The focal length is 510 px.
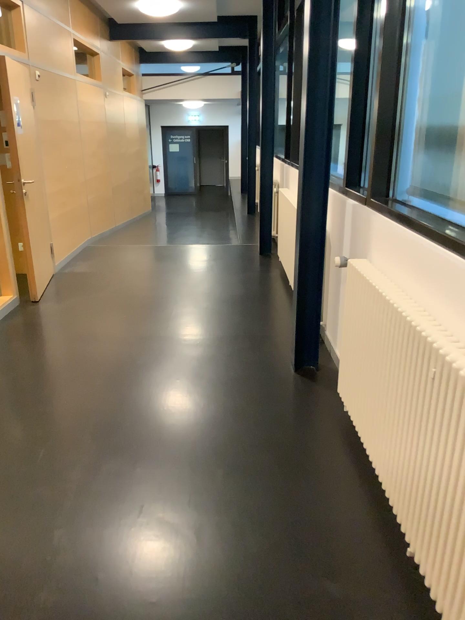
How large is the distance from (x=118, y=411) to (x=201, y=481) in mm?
754

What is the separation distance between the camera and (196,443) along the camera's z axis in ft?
8.19

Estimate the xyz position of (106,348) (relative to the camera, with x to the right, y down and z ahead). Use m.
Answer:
(-0.87, 0.32, 3.56)

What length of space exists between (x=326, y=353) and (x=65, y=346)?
5.96 feet

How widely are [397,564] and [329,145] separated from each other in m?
2.28

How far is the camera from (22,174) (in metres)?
4.30

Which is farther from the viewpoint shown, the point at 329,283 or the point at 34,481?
the point at 329,283

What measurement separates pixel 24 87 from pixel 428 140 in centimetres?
359

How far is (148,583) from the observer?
67.7 inches

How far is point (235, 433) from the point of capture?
8.44ft

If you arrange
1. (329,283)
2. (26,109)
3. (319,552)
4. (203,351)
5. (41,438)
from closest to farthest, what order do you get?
1. (319,552)
2. (41,438)
3. (329,283)
4. (203,351)
5. (26,109)

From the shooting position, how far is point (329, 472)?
226 centimetres

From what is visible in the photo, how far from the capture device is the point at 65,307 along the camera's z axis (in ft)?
14.5

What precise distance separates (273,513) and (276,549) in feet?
0.60

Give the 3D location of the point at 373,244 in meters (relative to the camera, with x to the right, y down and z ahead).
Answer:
(0.69, -0.29, 2.50)

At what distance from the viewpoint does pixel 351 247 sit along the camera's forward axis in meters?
2.96

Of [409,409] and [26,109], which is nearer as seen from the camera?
[409,409]

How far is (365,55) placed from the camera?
2877 mm

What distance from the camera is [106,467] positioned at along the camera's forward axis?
2320 mm

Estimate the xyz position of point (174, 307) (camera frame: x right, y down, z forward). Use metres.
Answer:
(-0.49, 0.04, 4.37)

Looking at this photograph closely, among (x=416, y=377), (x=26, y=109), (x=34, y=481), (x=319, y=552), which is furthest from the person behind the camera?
(x=26, y=109)

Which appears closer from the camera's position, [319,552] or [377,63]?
[319,552]

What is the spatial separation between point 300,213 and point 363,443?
4.51 feet
